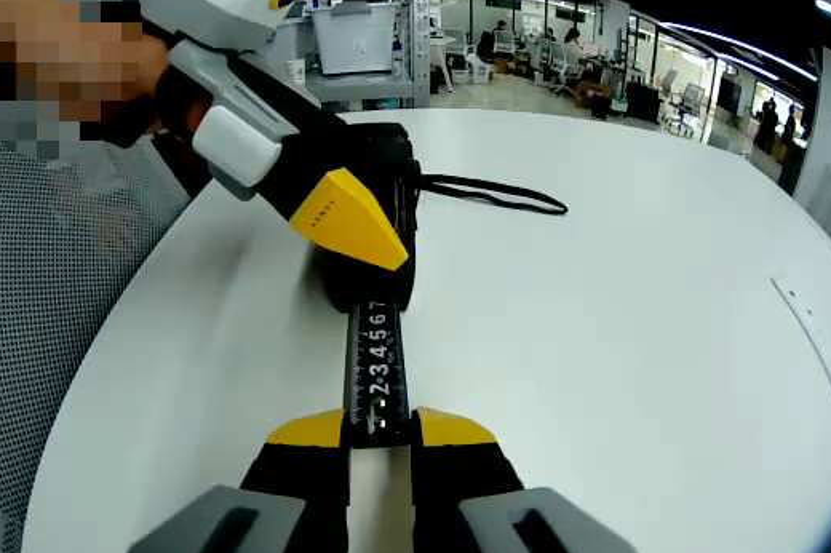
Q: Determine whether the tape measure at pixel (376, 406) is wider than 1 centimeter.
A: yes
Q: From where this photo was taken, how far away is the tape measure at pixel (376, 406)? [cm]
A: approx. 11.8 centimeters
